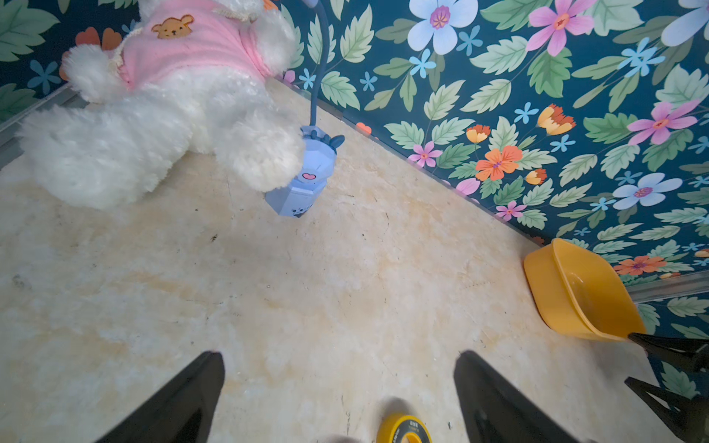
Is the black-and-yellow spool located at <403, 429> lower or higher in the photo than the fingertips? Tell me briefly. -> In the photo, the black-and-yellow spool located at <403, 429> appears lower than the fingertips.
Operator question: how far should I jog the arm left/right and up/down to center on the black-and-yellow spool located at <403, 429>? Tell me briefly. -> 0.057 metres to the right and 0.186 metres down, roughly.
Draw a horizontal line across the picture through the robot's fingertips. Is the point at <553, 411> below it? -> Yes.
